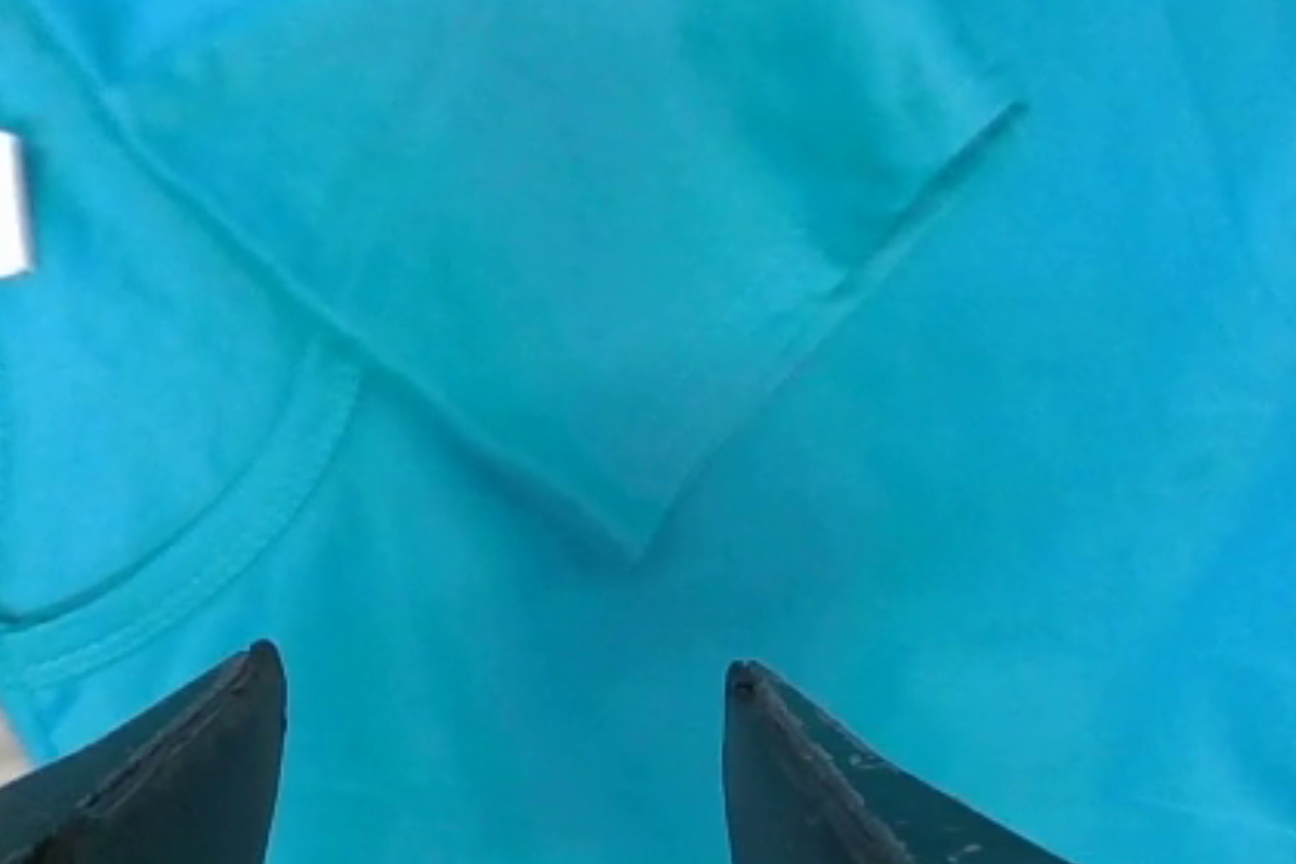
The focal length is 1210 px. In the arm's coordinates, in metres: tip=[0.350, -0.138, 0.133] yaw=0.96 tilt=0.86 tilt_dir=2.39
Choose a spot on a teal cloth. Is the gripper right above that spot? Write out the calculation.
Teal cloth: pixel (927, 254)
Where the gripper would land: (437, 602)
Gap right in the image ≈ 0.109 m
Gap up in the image ≈ 0.079 m
Image right, in the arm's axes = (cos(yaw), sin(yaw)) = (cos(0.96), sin(0.96)) = (0.574, 0.819)
Image up, in the arm's axes = (-sin(yaw), cos(yaw)) = (-0.819, 0.574)
Move = gap right × image right + gap up × image up = 0.109 × (0.574, 0.819) + 0.079 × (-0.819, 0.574) = (-0.002, 0.135) m
Target = tip + move = (0.350, -0.138) + (-0.002, 0.135) = (0.348, -0.003) m
Length of the move = √((-0.002)² + 0.135²) = 0.135 m
Lined up (within 0.02 m)? 0.135 ≥ 0.02, so no
